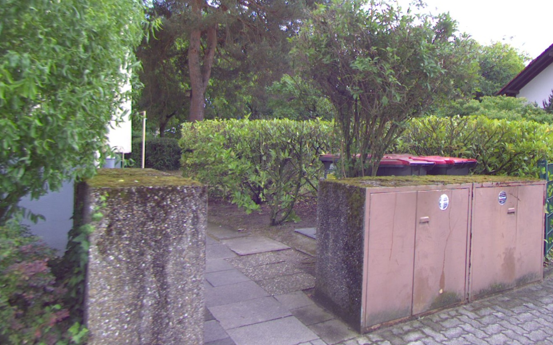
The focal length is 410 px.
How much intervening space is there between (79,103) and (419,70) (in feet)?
8.53

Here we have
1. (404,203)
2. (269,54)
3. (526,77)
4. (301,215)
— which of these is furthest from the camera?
(526,77)

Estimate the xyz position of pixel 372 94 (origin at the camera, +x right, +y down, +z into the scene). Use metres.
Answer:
(0.92, -0.72, 3.88)

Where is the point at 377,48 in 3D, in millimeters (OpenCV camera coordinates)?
(837, -990, 3332)

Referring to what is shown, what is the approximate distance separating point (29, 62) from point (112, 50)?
426 millimetres

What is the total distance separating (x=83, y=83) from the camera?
2.42 meters

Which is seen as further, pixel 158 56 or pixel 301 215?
pixel 158 56

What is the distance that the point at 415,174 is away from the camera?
3.99 m

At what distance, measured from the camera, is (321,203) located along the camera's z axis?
3504 mm

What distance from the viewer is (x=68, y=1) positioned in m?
2.37

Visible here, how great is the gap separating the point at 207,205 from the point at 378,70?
5.36m

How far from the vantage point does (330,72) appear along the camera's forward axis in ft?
12.6

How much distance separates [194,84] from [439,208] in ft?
42.5

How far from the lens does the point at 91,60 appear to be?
2.53 m

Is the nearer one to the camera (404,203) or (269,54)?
(404,203)

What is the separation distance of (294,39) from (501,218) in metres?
2.63

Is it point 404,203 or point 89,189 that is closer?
point 89,189

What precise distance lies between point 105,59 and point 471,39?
3.58 m

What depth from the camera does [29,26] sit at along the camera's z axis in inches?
95.6

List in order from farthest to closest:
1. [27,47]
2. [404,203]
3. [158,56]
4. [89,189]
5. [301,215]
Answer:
[158,56] → [301,215] → [404,203] → [27,47] → [89,189]

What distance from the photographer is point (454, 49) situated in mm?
3669

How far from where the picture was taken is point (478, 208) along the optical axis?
377cm

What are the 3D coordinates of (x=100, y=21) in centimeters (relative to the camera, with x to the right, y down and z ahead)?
(-101, -84, 239)
